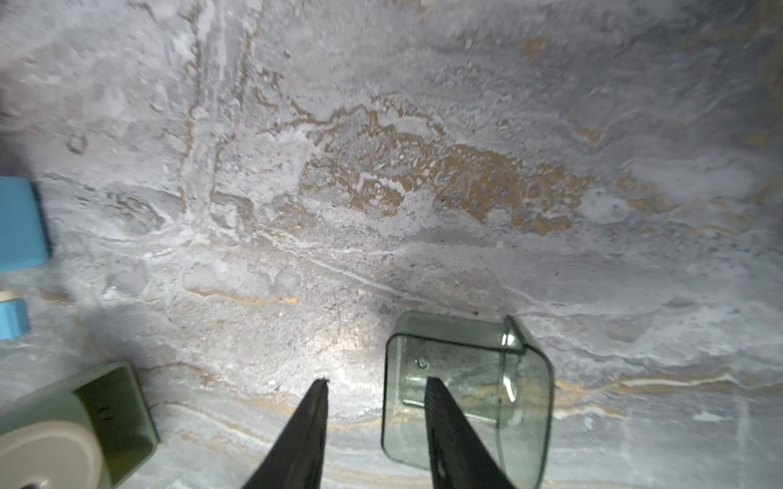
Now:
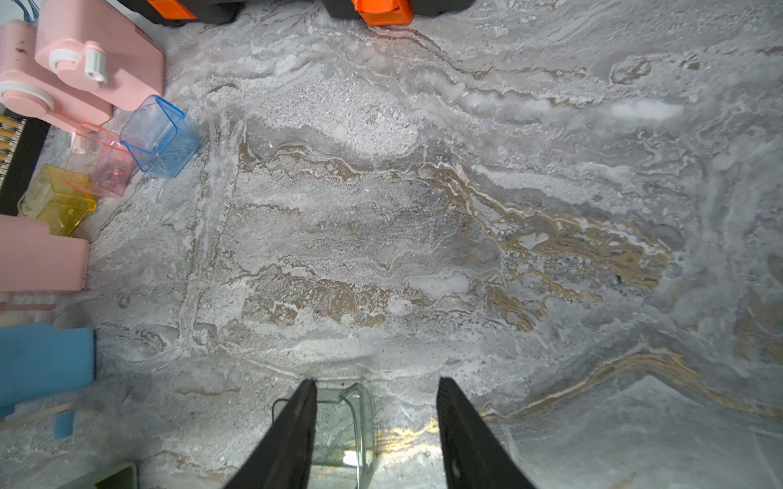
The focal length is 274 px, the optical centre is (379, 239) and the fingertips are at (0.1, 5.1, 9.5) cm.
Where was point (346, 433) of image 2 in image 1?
[474, 376]
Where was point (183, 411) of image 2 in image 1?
[205, 317]
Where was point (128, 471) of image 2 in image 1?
[123, 375]
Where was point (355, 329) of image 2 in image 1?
[510, 235]
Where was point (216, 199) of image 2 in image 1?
out of view
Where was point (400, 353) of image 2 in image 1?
[588, 281]
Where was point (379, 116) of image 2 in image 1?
out of view
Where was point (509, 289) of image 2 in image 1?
out of view
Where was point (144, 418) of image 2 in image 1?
[141, 318]
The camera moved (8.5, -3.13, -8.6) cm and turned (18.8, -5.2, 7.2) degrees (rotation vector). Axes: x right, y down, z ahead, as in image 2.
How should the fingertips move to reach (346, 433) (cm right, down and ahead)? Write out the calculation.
In image 1: (474, 376)
Lens distortion: small
Without the rotation = (474, 376) rotated by (-18.8, 5.2, -7.2) degrees = (562, 506)
Parallax in x = 562 - 346 = 216 px
Pixels from centre = 562 - 379 = 183 px
Depth = (focal length × move right - pixels from centre × move ahead) / parallax = (274 × 8.5 - 183 × (-8.6)) / 216 = (2329 - (-1573.8)) / 216 = 3902.8 / 216 = 18.1 cm
Right of the camera ≈ -2.2 cm
Down from the camera ≈ 11.9 cm
Offset = (right, down, depth) - fingertips = (-2.2, 11.9, 18.1) - (0.1, 5.1, 9.5) = (-2.3, 6.8, 8.6) cm
Would closing now pinch that exact spot? no
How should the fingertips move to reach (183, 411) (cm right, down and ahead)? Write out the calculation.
In image 1: (205, 317)
Lens distortion: small
Without the rotation = (205, 317) rotated by (-18.8, 5.2, -7.2) degrees = (229, 445)
Parallax in x = 229 - 183 = 46 px
Pixels from centre = 229 - 379 = -150 px
Depth = (focal length × move right - pixels from centre × move ahead) / parallax = (274 × 8.5 - (-150) × (-8.6)) / 46 = (2329 - 1290) / 46 = 1039 / 46 = 22.6 cm
Right of the camera ≈ -16.2 cm
Down from the camera ≈ 13.3 cm
Offset = (right, down, depth) - fingertips = (-16.2, 13.3, 22.6) - (0.1, 5.1, 9.5) = (-16.3, 8.2, 13.1) cm
Would closing now pinch that exact spot? no
